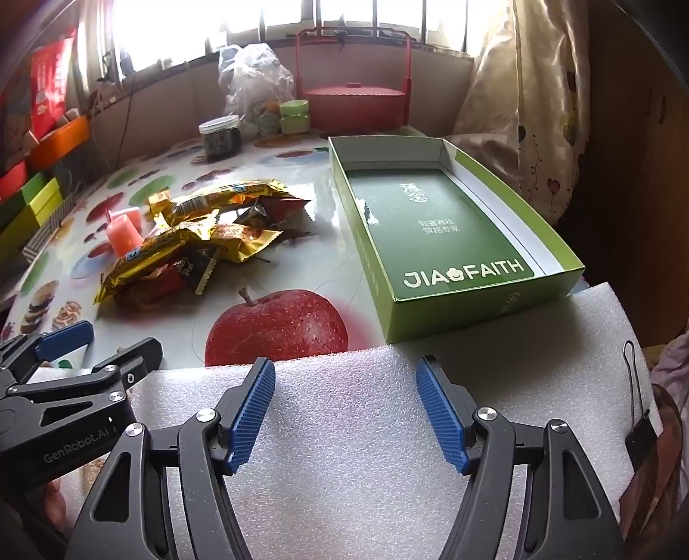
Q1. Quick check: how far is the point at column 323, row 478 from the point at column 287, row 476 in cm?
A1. ~1.5 cm

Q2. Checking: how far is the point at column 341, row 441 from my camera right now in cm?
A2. Its depth is about 10.2 cm.

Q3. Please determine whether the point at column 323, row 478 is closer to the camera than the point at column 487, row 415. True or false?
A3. False

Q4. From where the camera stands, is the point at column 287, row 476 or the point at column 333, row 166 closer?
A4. Should be the point at column 287, row 476.

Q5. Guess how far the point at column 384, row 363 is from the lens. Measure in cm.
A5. It's 12.7 cm away.

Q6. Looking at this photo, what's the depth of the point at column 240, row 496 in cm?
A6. 8.3 cm from the camera.

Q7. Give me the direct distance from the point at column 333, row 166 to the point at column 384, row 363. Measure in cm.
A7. The distance is about 20.8 cm.

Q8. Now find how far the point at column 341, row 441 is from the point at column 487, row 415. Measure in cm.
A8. I'd say 6.3 cm.

